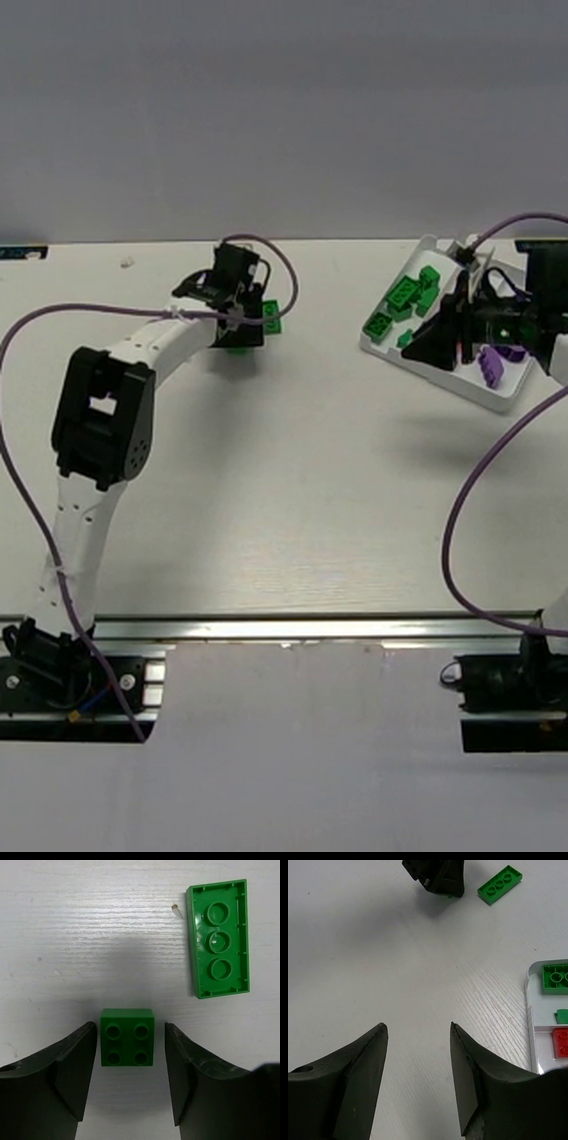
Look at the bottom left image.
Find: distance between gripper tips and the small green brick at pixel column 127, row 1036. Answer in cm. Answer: 1.7 centimeters
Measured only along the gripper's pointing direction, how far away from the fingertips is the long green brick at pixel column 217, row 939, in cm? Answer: 3.4 centimeters
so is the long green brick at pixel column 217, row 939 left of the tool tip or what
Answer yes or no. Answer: No
